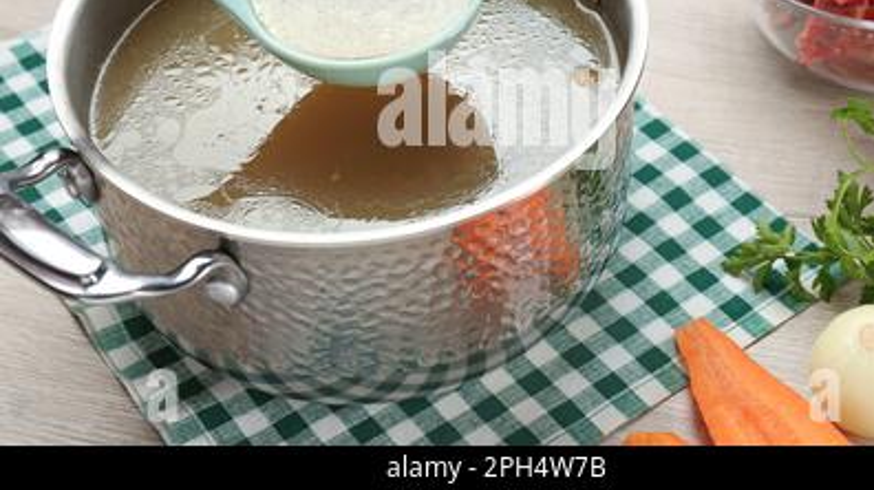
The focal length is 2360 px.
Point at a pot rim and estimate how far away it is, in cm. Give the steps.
Pixel: (396, 228)
Opposite edges: (51, 100), (647, 16)
Size in the image = sqrt((647 - 51)^2 + (100 - 16)^2) = 602 px
Physical size ≈ 26.1 cm
Distance = focal length * physical size / size in the image = 2360 * 26.1 / 602 = 102.3 cm
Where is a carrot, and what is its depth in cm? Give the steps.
Pixel: (744, 396)
Opposite edges: (676, 341), (846, 444)
Size in the image = sqrt((846 - 676)^2 + (444 - 341)^2) = 199 px
Physical size ≈ 8.7 cm
Distance = focal length * physical size / size in the image = 2360 * 8.7 / 199 = 103.2 cm
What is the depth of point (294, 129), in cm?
105.8
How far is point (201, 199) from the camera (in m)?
1.034
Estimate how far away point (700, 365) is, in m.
1.046
